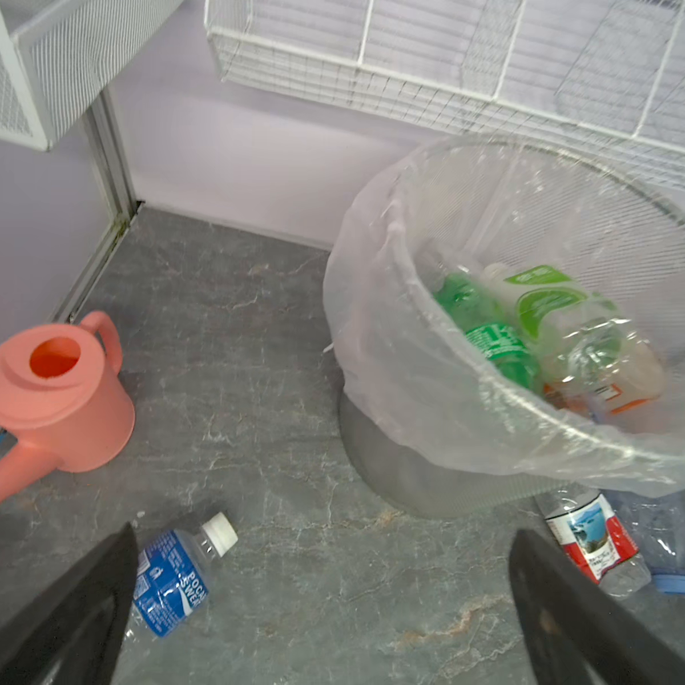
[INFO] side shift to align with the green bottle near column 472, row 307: Right 5.1 in
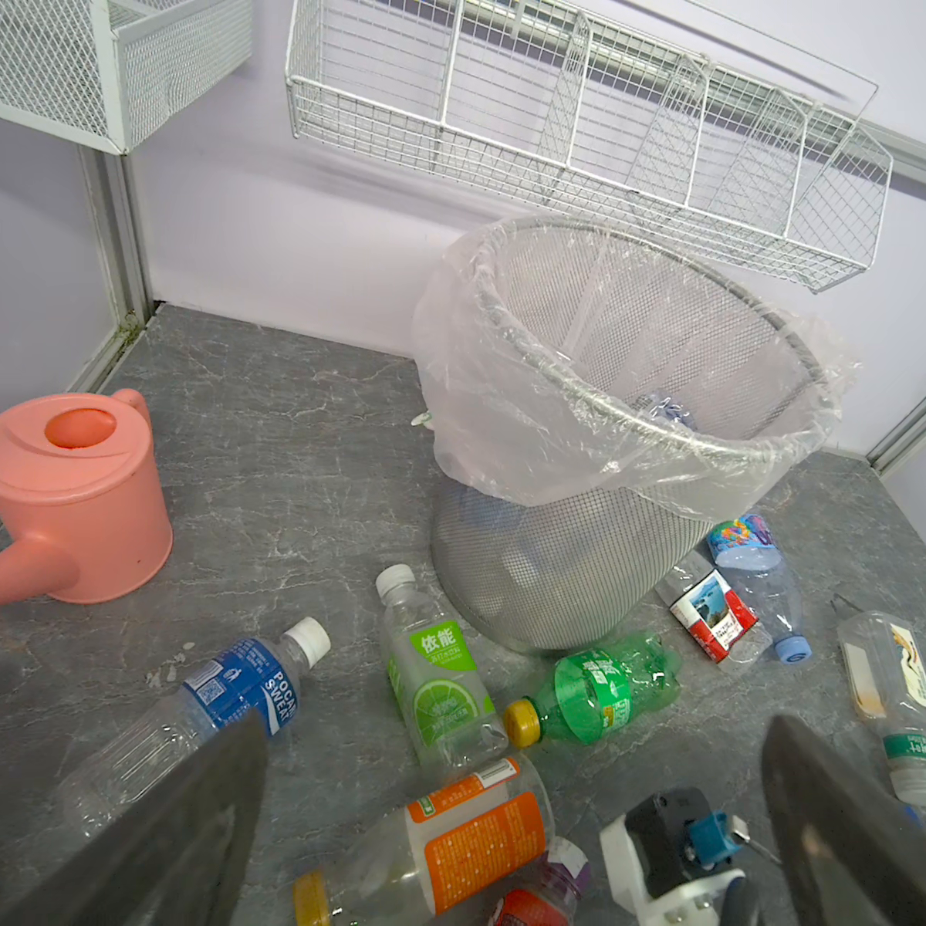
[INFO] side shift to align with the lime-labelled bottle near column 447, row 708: Left 1.4 in
